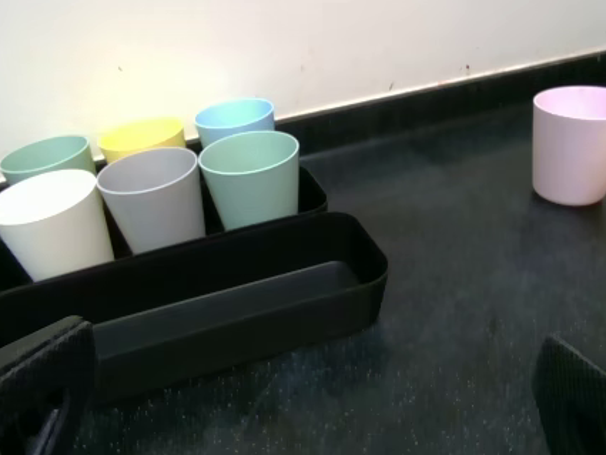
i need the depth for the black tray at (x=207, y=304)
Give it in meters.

0.344 meters.

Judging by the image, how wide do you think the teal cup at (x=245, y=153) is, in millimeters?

68 millimeters.

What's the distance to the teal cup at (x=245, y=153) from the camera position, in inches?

15.0 inches.

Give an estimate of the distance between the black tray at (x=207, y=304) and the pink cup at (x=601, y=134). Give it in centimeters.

32.0 centimeters.

